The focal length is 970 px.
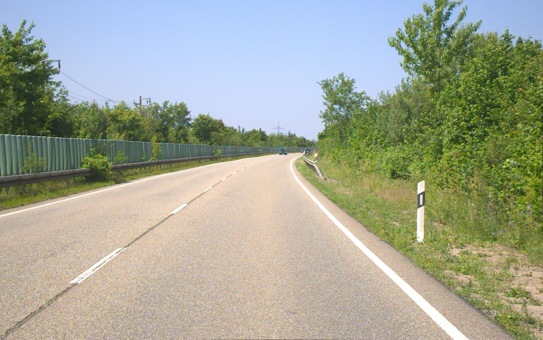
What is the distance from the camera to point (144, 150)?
5565 cm

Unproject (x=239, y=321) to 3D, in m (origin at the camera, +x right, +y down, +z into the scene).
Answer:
(-0.27, 1.37, 8.64)

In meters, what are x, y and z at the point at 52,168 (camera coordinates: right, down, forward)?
(-6.90, 0.05, 30.72)

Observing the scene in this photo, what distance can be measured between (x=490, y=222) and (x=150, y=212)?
7.78 meters

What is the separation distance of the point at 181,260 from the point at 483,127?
1424cm

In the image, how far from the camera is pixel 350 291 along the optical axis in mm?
10615

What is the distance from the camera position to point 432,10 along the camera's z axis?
31.8 m

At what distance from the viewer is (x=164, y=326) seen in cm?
832

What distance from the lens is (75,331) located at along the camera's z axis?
7.96 m

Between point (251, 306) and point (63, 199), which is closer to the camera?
point (251, 306)

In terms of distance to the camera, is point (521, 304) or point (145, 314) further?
point (521, 304)

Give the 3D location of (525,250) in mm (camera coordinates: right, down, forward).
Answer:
(4348, 1419, 16474)

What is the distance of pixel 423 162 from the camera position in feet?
120

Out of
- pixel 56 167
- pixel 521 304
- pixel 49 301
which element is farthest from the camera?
pixel 56 167

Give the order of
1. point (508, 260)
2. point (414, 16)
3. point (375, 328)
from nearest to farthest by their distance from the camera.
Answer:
point (375, 328), point (508, 260), point (414, 16)

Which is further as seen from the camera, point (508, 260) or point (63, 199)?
point (63, 199)

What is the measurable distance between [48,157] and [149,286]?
838 inches

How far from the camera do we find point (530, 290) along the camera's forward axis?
11244 millimetres

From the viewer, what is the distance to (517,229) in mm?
16733

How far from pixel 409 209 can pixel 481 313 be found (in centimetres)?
1826

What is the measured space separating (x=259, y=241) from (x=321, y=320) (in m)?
7.37

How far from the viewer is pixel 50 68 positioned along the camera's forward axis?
4216cm

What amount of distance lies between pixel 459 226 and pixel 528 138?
96.5 inches
